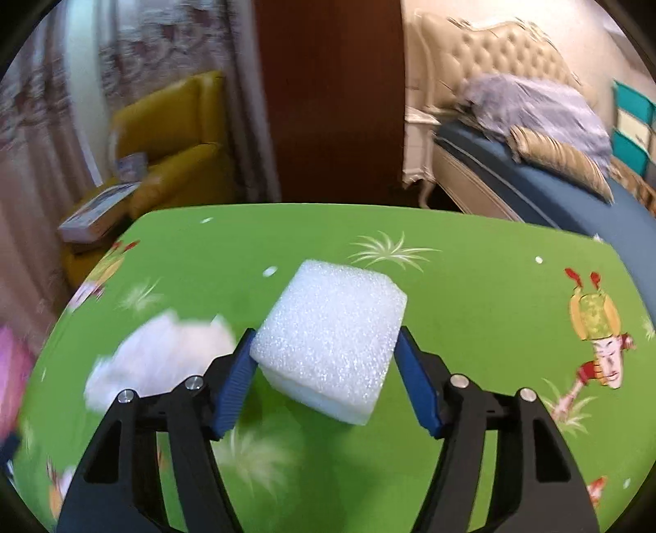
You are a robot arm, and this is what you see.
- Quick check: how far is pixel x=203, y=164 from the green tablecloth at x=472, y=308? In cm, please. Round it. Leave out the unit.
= 108
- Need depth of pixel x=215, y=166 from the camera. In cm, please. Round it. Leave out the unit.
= 102
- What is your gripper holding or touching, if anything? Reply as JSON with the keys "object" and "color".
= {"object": "foam block", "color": "white"}
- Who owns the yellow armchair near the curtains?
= I can't tell from the photo who owns the armchair.
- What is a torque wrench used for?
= A torque wrench is used to tighten bolts or nuts to a specific torque.
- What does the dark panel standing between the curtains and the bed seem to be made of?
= It seems to be made of dark brown wood.
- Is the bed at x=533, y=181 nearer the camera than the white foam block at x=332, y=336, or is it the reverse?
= white foam block
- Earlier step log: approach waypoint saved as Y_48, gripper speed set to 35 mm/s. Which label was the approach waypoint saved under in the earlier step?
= It was Y_48.
